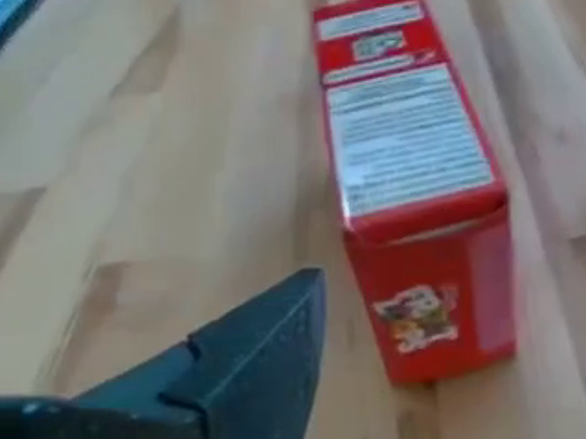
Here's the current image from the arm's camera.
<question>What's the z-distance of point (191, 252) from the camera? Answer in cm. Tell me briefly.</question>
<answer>About 25.2 centimeters.</answer>
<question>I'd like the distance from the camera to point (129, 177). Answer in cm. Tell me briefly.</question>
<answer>30.0 centimeters from the camera.</answer>
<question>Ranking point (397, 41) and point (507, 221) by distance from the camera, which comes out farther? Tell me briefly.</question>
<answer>Looks like point (397, 41).</answer>
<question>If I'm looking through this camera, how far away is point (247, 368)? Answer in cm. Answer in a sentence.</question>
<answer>I'd say 7.2 centimeters.</answer>
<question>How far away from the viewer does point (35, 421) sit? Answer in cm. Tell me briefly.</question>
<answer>Approximately 4.1 centimeters.</answer>
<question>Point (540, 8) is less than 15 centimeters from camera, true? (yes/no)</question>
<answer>No.</answer>
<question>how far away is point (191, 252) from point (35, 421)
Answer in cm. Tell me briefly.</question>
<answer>Roughly 21.2 centimeters in a straight line.</answer>
